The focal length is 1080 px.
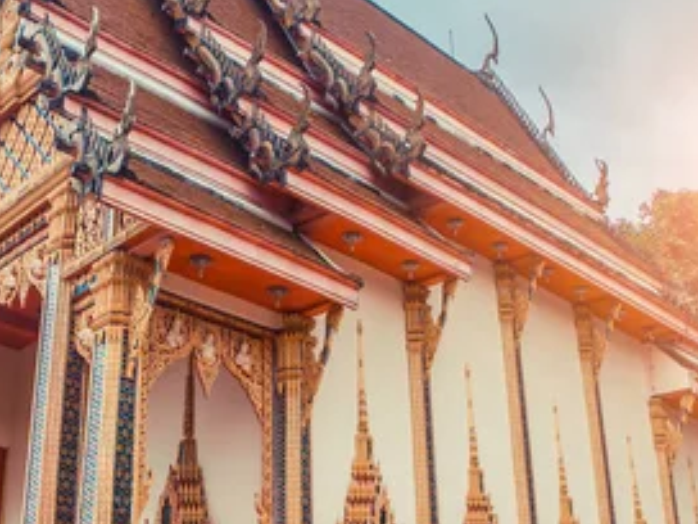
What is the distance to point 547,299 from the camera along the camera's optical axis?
11.3m

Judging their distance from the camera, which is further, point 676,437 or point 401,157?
point 676,437

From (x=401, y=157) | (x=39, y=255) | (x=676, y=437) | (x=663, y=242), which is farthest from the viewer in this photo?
(x=663, y=242)

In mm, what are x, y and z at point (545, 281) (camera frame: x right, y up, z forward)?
(1960, -206, 11129)

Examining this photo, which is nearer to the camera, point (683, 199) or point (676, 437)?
point (676, 437)

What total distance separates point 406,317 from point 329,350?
1188 millimetres

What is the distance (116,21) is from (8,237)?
199cm

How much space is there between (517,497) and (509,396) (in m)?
0.99

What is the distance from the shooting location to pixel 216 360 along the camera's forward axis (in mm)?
7628

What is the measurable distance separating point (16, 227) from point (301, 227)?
2.18 meters

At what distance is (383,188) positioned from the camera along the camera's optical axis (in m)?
9.80

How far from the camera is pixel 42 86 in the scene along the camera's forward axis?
7267mm

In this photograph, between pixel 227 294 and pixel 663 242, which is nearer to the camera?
pixel 227 294

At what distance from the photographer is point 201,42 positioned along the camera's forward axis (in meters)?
9.26

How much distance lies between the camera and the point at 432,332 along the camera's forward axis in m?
9.21

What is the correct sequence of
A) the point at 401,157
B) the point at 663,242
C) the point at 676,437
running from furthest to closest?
the point at 663,242 → the point at 676,437 → the point at 401,157

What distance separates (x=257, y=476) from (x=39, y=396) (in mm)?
1730

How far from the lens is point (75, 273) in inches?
283

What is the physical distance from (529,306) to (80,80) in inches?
213

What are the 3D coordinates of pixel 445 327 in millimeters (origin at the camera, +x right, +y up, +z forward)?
(844, -585, 9688)

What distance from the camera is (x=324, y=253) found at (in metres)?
8.75

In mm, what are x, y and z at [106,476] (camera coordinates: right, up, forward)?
(-1447, -1275, 6306)

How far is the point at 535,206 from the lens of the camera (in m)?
11.9
